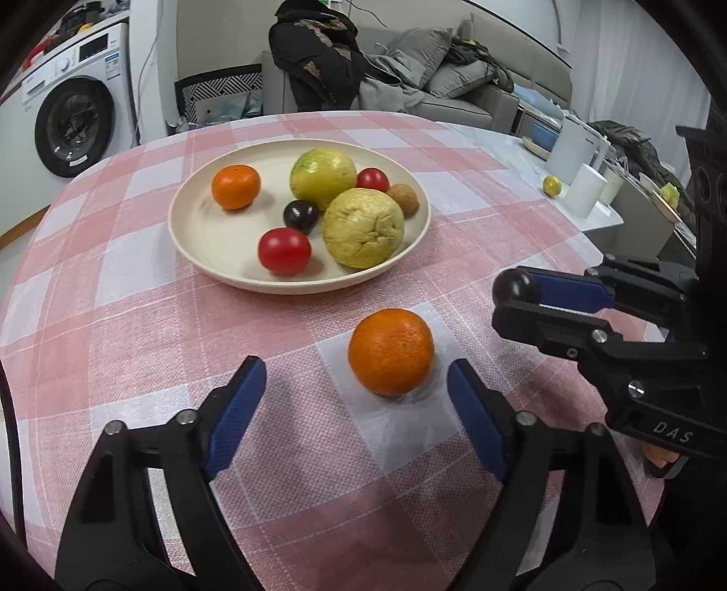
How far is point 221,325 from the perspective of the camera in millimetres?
171

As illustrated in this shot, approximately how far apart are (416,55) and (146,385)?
1980 millimetres

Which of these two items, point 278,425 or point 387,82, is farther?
point 387,82

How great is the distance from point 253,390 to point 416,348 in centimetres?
8.0

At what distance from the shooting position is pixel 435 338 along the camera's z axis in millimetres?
185

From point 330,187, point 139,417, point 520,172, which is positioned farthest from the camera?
point 520,172

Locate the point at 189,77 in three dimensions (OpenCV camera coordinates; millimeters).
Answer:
(-1161, -1459, 1278)

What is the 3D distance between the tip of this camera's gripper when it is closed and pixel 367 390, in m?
0.038

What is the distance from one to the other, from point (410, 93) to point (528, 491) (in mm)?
1645

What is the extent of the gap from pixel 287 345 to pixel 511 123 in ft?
7.288

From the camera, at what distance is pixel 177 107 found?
131.4cm

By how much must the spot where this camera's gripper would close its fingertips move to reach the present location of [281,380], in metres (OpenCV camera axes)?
(-0.043, 0.021, 0.023)

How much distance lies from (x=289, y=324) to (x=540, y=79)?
12.694 feet

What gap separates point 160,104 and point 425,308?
162.7 cm

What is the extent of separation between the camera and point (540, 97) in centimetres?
180.4

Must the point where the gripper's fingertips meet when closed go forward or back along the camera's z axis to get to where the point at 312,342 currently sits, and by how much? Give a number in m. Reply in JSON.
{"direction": "forward", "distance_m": 0.043}

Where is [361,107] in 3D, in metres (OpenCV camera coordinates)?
(0.026, -0.882, 1.181)

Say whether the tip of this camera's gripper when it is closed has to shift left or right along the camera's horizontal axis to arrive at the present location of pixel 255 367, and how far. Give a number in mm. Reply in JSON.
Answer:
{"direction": "left", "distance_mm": 41}

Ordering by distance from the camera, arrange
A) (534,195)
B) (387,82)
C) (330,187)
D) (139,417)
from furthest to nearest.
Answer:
(387,82), (534,195), (330,187), (139,417)

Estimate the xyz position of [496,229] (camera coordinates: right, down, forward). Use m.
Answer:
(0.162, -0.065, 0.288)

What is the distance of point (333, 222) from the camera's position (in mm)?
181

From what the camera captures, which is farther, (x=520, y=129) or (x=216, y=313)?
(x=520, y=129)

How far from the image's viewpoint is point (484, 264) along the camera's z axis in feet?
0.800

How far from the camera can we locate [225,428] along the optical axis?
70mm

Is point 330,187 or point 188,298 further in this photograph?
point 330,187

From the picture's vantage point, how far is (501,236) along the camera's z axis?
0.280 metres

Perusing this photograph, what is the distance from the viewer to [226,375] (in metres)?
0.150
